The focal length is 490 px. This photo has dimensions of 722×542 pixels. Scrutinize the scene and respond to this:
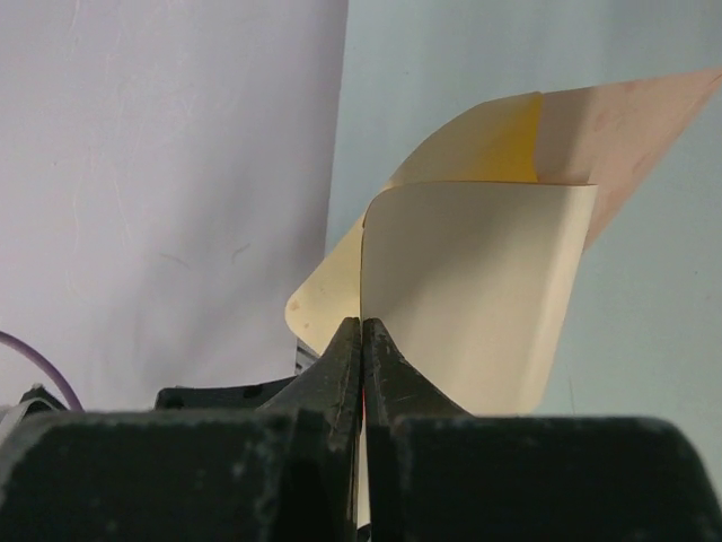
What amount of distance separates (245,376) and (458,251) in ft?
2.21

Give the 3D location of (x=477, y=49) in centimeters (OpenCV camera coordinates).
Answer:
(12.3, -23.3, 50.9)

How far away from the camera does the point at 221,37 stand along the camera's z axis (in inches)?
25.07

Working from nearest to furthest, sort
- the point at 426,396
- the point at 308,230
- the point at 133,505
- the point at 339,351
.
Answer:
the point at 133,505, the point at 426,396, the point at 339,351, the point at 308,230

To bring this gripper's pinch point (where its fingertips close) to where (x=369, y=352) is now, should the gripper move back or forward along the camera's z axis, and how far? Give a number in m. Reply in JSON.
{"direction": "back", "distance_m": 0.036}

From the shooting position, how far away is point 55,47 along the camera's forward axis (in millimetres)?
533

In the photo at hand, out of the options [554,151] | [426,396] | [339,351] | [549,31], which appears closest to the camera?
[426,396]

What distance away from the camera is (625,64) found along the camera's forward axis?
39.1cm

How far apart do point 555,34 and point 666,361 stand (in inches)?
11.80

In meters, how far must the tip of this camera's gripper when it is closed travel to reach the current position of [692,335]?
0.33

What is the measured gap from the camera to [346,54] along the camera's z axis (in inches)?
27.21

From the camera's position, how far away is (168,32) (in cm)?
59.8

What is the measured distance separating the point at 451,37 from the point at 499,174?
0.45m

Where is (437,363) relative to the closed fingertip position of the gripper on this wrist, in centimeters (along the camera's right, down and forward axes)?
(2.6, 1.4, 2.0)

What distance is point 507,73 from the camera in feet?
1.58

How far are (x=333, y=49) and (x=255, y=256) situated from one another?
1.092ft

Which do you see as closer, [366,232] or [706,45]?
[366,232]

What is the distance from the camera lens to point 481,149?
152 mm

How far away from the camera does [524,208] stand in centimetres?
15.1

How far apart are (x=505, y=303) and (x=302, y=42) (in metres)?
0.65

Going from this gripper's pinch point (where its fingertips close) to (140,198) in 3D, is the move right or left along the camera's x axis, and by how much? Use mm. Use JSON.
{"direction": "left", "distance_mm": 282}

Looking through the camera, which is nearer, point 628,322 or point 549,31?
point 628,322

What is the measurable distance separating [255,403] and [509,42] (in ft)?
1.44

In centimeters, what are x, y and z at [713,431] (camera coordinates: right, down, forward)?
(25.8, 11.8, 35.0)

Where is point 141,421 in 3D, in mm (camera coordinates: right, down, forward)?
(-16, 11, 35)

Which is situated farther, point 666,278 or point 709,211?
point 666,278

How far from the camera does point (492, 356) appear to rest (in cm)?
17.3
